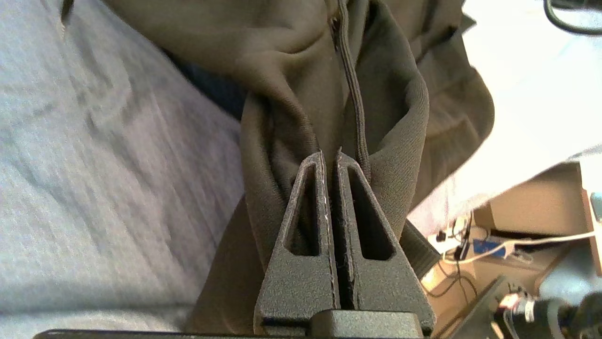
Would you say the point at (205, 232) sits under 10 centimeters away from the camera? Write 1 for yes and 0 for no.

0

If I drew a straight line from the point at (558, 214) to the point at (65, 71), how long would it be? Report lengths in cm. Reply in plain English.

The direct distance between the point at (558, 214) and the point at (65, 71) works out to 142.4 centimeters.

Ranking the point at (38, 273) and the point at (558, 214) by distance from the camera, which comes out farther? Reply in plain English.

Between the point at (38, 273) and the point at (558, 214), the more distant from the lens is the point at (558, 214).

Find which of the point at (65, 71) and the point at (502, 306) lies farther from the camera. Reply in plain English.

Given the point at (65, 71) and the point at (502, 306), the farther one from the lens is the point at (502, 306).

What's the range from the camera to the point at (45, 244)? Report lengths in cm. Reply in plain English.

The depth of the point at (45, 244) is 22.4 centimeters.

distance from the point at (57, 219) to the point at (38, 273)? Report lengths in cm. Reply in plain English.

The estimated distance from the point at (38, 273) to the point at (57, 219) is 3.9 centimeters.

